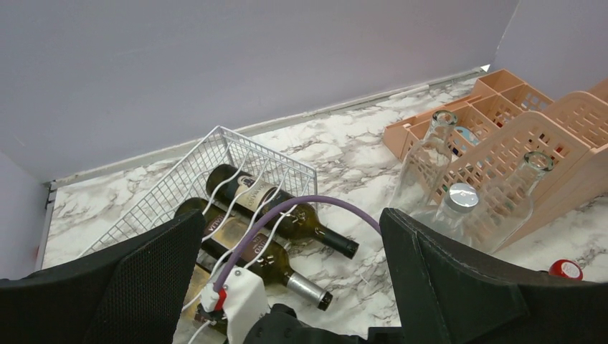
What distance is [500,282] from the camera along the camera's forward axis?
2.46 inches

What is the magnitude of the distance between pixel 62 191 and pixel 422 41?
2.902ft

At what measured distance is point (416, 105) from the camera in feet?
2.58

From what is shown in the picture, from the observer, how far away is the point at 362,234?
0.57 m

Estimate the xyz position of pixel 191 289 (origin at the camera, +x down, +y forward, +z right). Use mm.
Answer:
(162, 442, -164)

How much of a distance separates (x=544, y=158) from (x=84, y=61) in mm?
701

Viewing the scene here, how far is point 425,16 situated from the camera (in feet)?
2.29

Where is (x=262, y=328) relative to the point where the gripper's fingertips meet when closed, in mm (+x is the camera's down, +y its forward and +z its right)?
(95, 80, -25)

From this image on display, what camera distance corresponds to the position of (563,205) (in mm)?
487

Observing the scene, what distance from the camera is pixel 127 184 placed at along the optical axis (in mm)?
663

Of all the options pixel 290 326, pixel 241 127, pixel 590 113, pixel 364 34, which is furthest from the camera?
pixel 241 127

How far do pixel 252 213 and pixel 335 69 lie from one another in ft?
1.35

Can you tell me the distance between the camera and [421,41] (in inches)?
29.35

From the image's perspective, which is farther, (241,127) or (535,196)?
(241,127)

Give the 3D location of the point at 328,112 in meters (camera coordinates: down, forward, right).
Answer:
(-0.160, 0.783, 0.055)

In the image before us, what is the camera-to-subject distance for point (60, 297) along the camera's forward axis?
6.2 cm

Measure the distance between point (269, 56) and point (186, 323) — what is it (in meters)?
0.52

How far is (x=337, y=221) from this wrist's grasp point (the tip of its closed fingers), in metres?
0.45

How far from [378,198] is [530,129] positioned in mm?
295

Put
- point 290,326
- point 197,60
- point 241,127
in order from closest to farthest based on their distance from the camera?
1. point 290,326
2. point 197,60
3. point 241,127

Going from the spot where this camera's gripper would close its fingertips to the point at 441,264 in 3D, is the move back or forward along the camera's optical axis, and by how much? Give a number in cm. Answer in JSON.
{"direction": "back", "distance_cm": 6.3}

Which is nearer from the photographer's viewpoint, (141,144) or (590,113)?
(590,113)

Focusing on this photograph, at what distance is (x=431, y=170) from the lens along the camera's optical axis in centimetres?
42.8

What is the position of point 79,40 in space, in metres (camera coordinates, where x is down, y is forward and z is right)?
(-0.224, 0.509, -0.377)

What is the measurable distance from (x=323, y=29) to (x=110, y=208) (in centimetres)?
57.0

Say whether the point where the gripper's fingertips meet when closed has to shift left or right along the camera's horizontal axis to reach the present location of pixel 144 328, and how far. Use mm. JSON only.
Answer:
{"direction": "left", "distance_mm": 43}

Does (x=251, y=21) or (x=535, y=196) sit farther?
(x=251, y=21)
